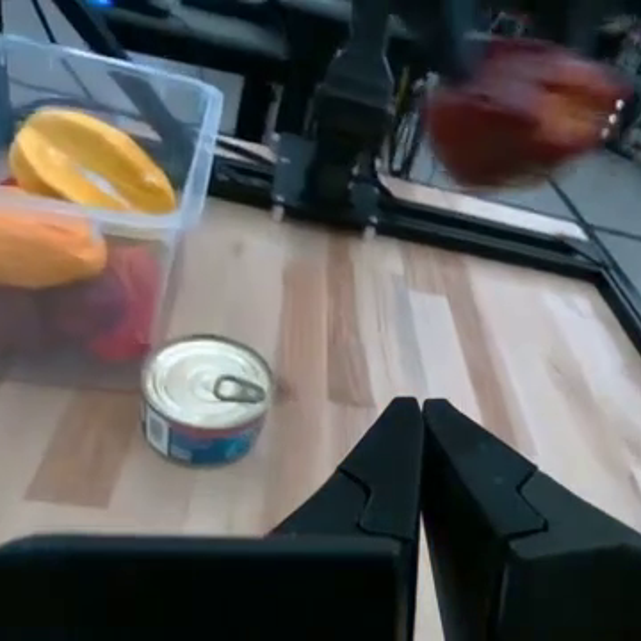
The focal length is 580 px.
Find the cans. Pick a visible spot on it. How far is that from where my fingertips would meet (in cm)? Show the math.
Where the fingertips would meet: pixel (420, 422), depth ~ 10.9 cm
Cans: pixel (207, 401), depth ~ 36.6 cm
Forward = object depth - fingertip depth = 36.6 - 10.9 = 25.7 cm
Right of the fingertips ~ -11.0 cm
Down from the fingertips ~ 3.1 cm
Distance = sqrt(forward**2 + right**2 + down**2) = sqrt(25.7**2 + (-11.0)**2 + 3.1**2) = 28.1 cm
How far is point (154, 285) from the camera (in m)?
0.351
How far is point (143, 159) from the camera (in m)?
0.365
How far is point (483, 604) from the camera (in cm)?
6.7
